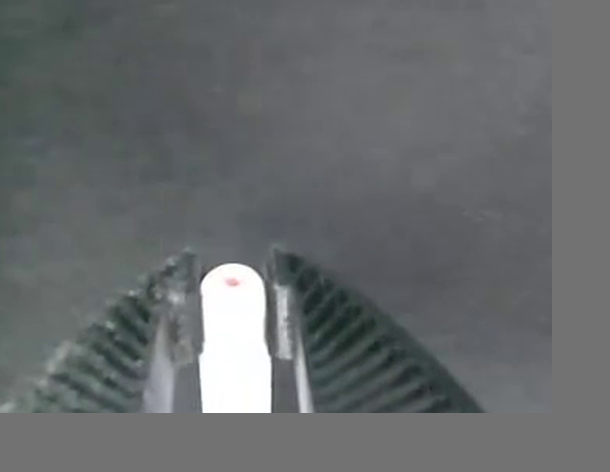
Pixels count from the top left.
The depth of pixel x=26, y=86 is 13.4 centimeters.
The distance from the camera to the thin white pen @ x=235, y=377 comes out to 12.9 centimeters.
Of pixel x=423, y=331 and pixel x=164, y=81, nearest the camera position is pixel x=164, y=81.
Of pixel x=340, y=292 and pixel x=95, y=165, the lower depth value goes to pixel x=340, y=292.
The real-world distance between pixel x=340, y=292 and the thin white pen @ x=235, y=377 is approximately 2.8 centimeters.
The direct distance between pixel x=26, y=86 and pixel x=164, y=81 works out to 2.6 centimeters.
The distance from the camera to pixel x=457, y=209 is 14.5 centimeters.
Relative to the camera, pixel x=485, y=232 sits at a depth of 14.7 centimeters.
